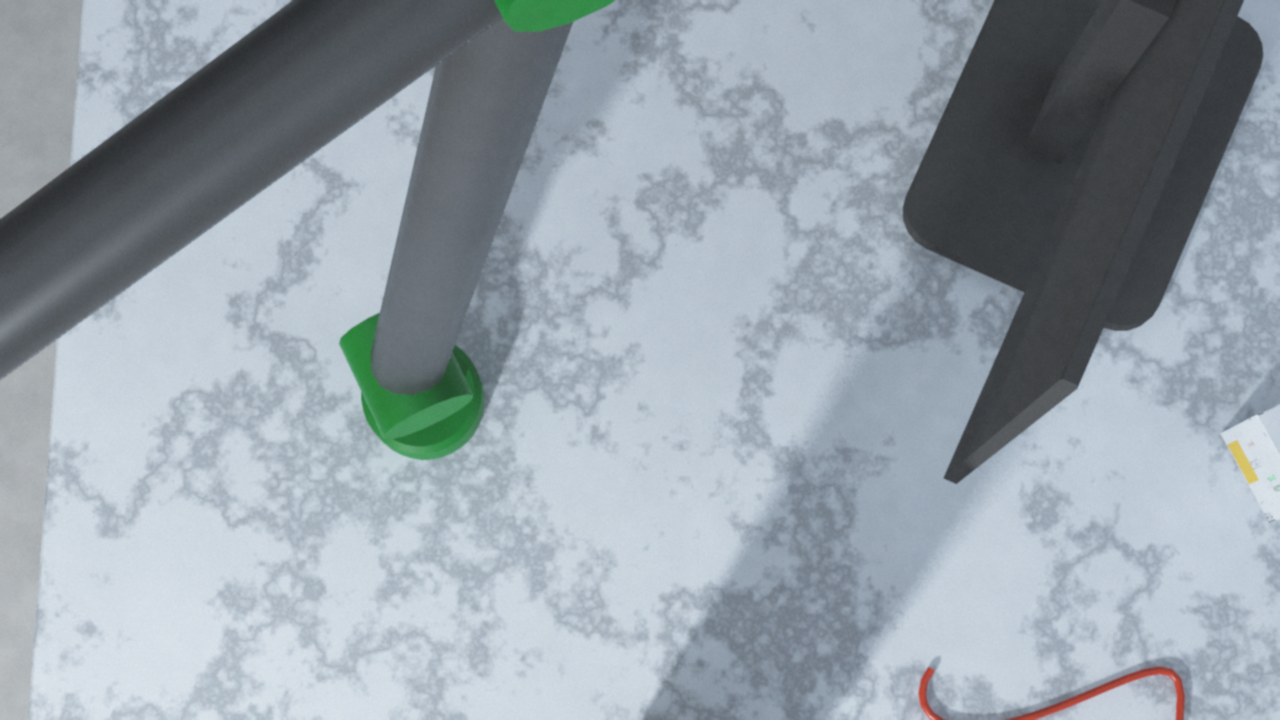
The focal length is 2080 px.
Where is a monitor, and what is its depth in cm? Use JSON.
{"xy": [1033, 159], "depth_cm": 130.0}
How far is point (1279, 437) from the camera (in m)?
1.203
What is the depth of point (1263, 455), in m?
1.224
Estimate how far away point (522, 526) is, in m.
1.268
